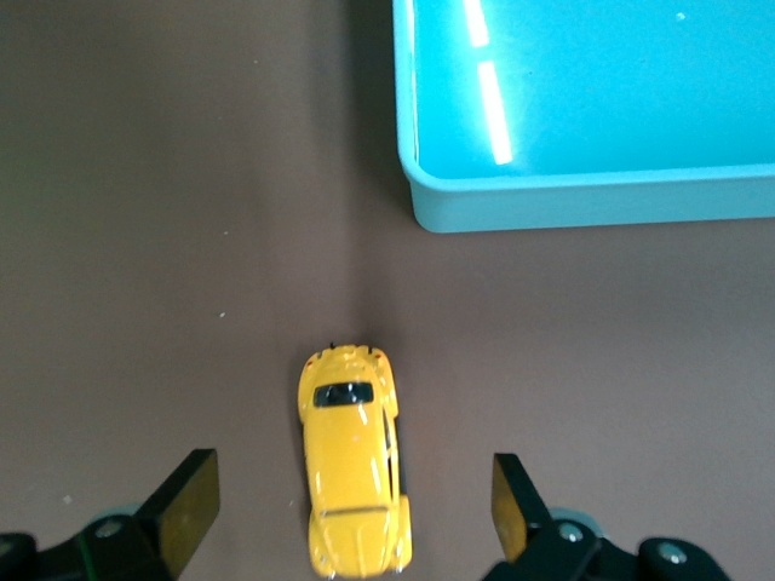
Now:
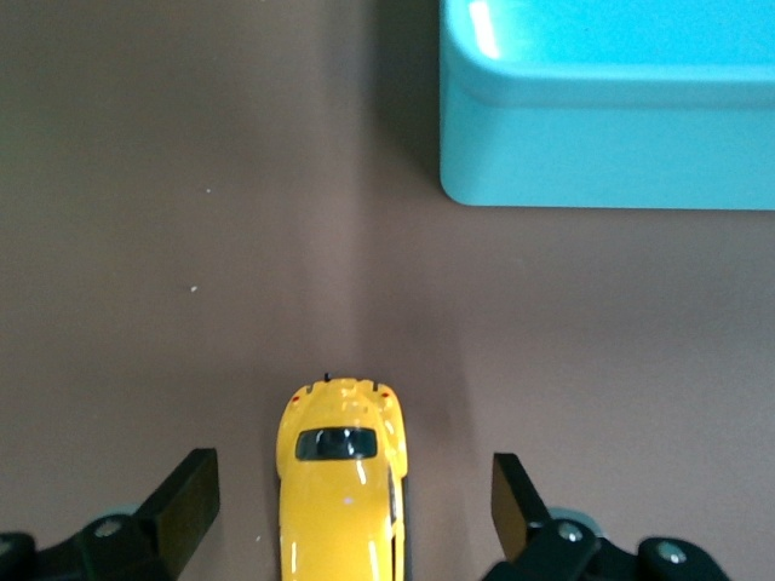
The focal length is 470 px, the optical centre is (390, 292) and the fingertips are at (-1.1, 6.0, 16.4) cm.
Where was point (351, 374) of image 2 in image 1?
[351, 341]
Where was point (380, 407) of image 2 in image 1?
[375, 366]
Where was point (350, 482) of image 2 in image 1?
[355, 423]
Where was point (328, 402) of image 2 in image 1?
[335, 364]
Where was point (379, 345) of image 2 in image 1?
[372, 324]
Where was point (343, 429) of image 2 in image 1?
[347, 384]
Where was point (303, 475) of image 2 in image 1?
[319, 419]
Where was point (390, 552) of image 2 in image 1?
[388, 470]
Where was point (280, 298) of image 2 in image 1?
[290, 295]
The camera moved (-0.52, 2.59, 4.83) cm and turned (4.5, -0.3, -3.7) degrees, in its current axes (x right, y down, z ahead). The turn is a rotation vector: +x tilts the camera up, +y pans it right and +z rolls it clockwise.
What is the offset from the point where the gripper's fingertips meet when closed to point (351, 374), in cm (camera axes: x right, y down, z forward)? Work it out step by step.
In image 1: (351, 341)
Lens distortion: small
Without the rotation = (351, 341) rotated by (-4.5, 0.3, 3.7) degrees = (349, 376)
Parallax in x = 349 - 351 = -2 px, too small to triangulate
Depth by eye ≈ 18.4 cm
Right of the camera = (x - centre x) × depth / focal length = (351 - 390) × 18.4 / 470 = -1.5 cm
Down from the camera = (y - centre y) × depth / focal length = (374 - 292) × 18.4 / 470 = 3.2 cm
Offset = (right, down, depth) - fingertips = (-1.5, 3.2, 18.4) - (-1.1, 6.0, 16.4) = (-0.4, -2.8, 2.0) cm
Would closing now pinch that exact spot? no
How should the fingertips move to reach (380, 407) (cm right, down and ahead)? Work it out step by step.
In image 1: (375, 366)
Lens distortion: small
Without the rotation = (375, 366) rotated by (-4.5, 0.3, 3.7) degrees = (371, 403)
Parallax in x = 371 - 380 = -9 px, too small to triangulate
Depth by eye ≈ 15.9 cm
Right of the camera = (x - centre x) × depth / focal length = (380 - 390) × 15.9 / 470 = -0.3 cm
Down from the camera = (y - centre y) × depth / focal length = (407 - 292) × 15.9 / 470 = 3.9 cm
Offset = (right, down, depth) - fingertips = (-0.3, 3.9, 15.9) - (-1.1, 6.0, 16.4) = (0.8, -2.1, -0.5) cm
Would closing now pinch that exact spot? no
